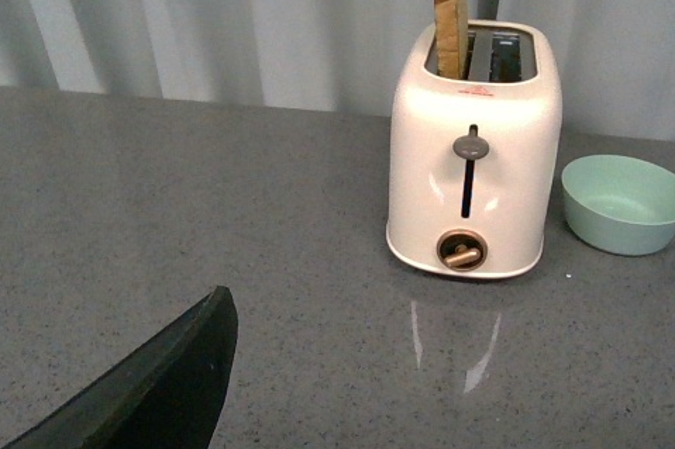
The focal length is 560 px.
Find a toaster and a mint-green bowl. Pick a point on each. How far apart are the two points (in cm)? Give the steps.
Toaster: pixel (472, 138), depth ≈ 37.0 cm
Mint-green bowl: pixel (626, 204), depth ≈ 56.7 cm
Difference across the image ≈ 18.5 cm
Depth difference = 56.7 - 37.0 = 19.7 cm
Distance = √(difference across the image² + depth difference²) = √(18.5² + 19.7²) = 27.0 cm
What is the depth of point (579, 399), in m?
0.370
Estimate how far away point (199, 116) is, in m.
0.750
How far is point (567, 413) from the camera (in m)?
0.360
